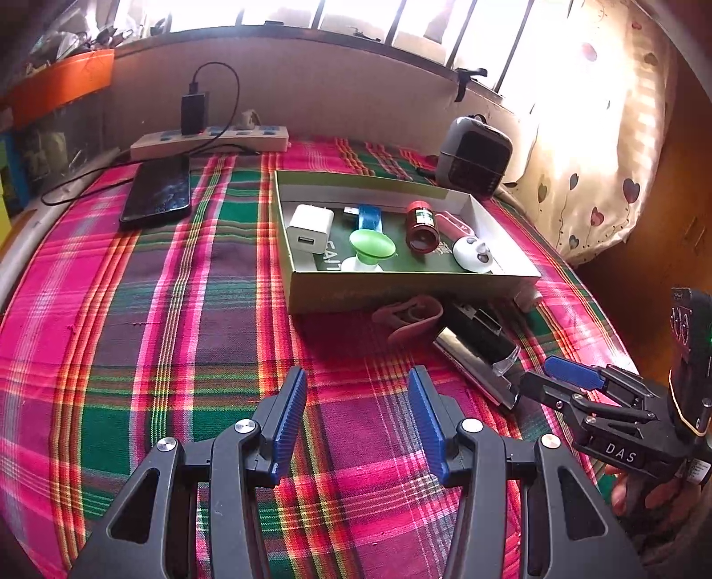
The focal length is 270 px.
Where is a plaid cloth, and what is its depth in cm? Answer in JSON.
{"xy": [137, 338], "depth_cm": 12.8}
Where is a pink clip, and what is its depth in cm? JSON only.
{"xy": [416, 316], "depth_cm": 18.2}
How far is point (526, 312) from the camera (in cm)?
23.8
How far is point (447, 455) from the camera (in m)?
0.07
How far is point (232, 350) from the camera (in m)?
0.14
